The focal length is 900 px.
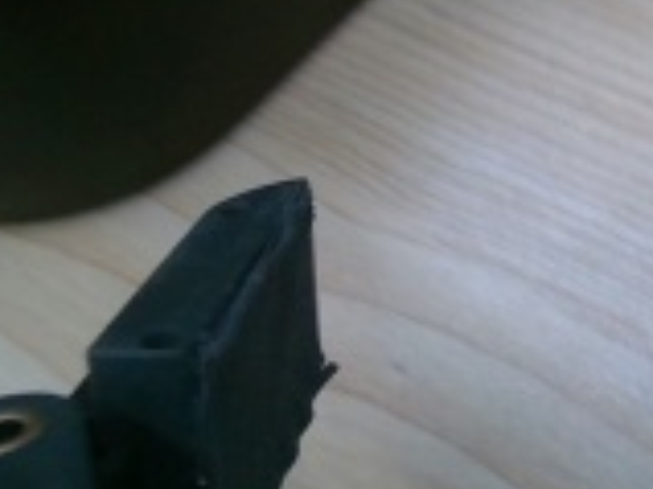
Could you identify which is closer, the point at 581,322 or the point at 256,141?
the point at 581,322

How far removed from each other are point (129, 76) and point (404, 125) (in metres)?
0.044

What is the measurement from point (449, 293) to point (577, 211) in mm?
24

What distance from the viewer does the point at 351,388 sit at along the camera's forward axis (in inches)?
5.09

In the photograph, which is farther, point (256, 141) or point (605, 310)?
point (256, 141)

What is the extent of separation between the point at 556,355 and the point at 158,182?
71 mm

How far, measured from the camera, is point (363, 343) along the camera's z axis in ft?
0.434

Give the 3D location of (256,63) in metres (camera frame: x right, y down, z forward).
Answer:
(-0.011, -0.030, 0.150)

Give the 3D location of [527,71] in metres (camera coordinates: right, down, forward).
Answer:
(0.035, -0.030, 0.150)

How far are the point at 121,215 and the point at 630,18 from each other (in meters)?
0.093

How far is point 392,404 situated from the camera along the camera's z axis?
0.127 meters

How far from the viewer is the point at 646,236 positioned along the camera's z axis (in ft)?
0.429

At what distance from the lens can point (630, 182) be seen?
0.136 metres

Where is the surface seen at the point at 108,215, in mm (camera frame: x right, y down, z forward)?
(-34, -5, 152)

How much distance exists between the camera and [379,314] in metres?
0.134

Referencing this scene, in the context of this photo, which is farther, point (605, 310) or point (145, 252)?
point (145, 252)

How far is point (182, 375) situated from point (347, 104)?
9.4 cm

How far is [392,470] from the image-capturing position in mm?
123

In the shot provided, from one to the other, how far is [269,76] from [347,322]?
0.151ft

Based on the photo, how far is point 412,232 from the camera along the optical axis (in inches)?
5.48

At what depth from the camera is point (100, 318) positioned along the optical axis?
143 millimetres
